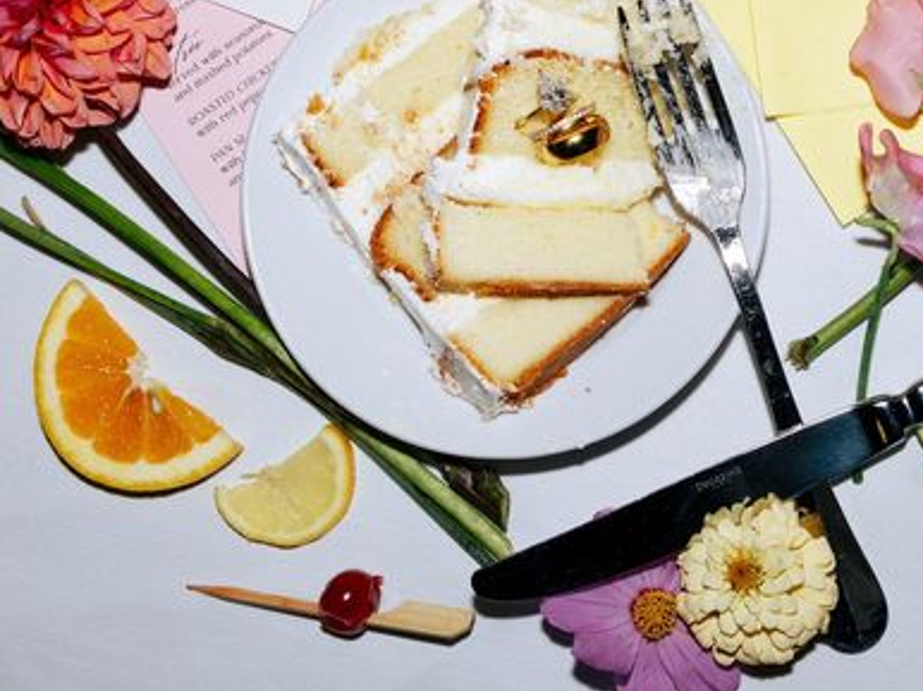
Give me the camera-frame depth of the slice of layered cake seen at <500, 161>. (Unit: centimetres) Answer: 72.9 centimetres.
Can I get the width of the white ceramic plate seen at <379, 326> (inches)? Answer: 5.9 inches.
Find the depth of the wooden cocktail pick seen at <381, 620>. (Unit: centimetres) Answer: 73.4 centimetres.
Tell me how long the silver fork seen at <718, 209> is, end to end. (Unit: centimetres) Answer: 19.5 centimetres.
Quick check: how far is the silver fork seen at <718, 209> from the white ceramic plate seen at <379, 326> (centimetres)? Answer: 10.7 centimetres.
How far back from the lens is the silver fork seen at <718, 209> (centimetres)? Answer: 72.2 centimetres.
